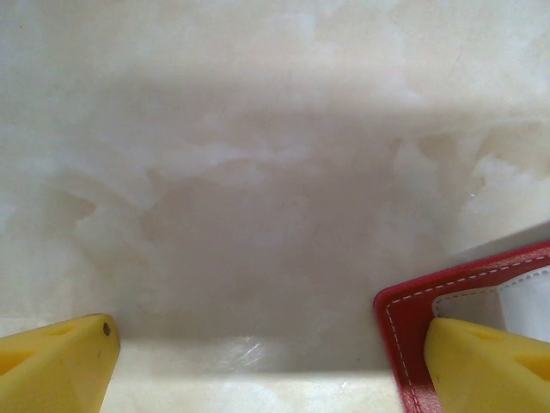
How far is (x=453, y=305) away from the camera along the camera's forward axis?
0.09 m

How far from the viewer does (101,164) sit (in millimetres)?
86

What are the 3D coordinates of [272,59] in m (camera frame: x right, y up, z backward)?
(0.001, 0.036, -0.082)

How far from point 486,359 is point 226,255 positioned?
0.06 meters

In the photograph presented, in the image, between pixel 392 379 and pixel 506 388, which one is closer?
pixel 506 388

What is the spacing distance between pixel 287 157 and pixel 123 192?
4.3 centimetres

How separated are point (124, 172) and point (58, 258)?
30 millimetres

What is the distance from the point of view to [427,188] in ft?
0.29

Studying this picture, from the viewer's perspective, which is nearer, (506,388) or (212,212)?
(506,388)

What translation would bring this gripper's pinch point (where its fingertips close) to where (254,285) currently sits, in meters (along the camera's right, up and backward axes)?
(-0.005, 0.014, 0.001)

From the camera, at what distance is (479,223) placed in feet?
0.30

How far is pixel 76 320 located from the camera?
8.5 centimetres

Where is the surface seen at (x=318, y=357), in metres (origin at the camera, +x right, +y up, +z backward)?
(0.014, -0.043, -0.097)

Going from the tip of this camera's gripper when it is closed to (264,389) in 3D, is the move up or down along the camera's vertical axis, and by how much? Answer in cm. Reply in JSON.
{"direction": "down", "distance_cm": 1.9}

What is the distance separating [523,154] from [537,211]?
0.02m

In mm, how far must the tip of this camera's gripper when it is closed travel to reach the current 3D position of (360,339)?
25

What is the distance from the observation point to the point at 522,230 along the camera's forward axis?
0.09m

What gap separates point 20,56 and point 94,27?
0.02m

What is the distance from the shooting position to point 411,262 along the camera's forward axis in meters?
0.09

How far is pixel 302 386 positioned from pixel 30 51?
114 millimetres

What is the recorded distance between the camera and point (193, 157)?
0.09 meters

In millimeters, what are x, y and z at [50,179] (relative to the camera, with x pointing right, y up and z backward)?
(-57, 8, -86)

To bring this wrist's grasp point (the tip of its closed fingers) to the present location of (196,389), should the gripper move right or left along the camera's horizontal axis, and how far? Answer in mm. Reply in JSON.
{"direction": "left", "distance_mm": 22}

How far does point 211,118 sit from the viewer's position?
0.277 ft
